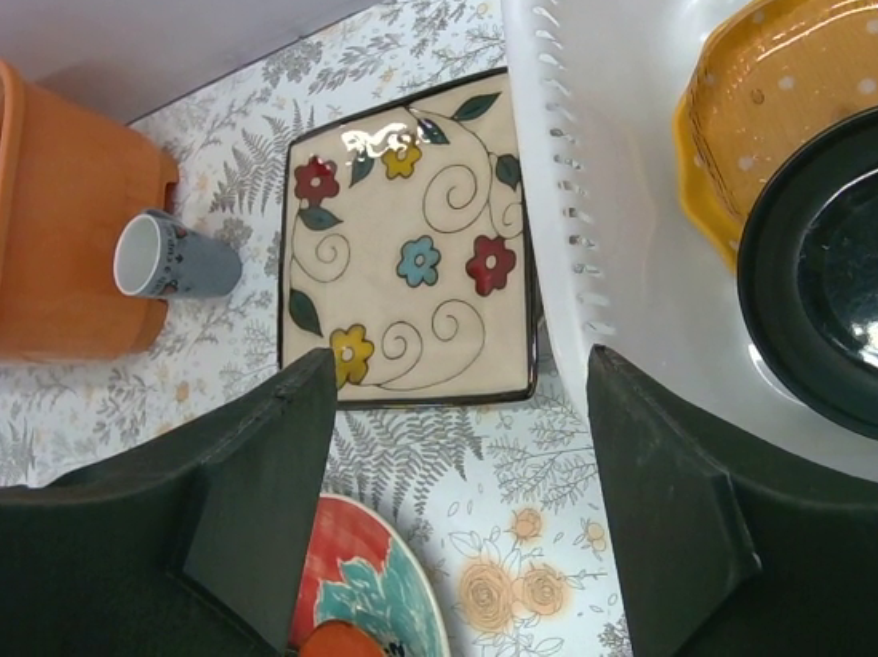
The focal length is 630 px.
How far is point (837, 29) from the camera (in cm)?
32.6
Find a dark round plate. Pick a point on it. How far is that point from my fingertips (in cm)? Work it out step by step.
Where the fingertips would meet: pixel (461, 361), depth ≈ 14.9 cm
Dark round plate: pixel (859, 242), depth ≈ 28.4 cm
Forward = object depth - fingertip depth = 28.4 - 14.9 = 13.5 cm
Right of the fingertips ≈ 18.0 cm
Down from the fingertips ≈ -3.7 cm
Total distance = √(forward² + right² + down²) = √(13.5² + 18.0² + (-3.7)²) = 22.8 cm
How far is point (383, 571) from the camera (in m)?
0.43
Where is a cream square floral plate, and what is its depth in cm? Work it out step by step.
Location: (408, 269)
Edge pixels: (401, 101), (411, 403)
Size in the image = √((411 - 401)² + (403 - 101)²) = 302 px
True size ≈ 20.9 cm
Depth = focal length × true size / size in the image = 630 × 20.9 / 302 = 43.6 cm
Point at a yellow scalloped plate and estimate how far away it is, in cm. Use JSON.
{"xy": [862, 26], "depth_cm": 32.0}
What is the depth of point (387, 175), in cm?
44.9
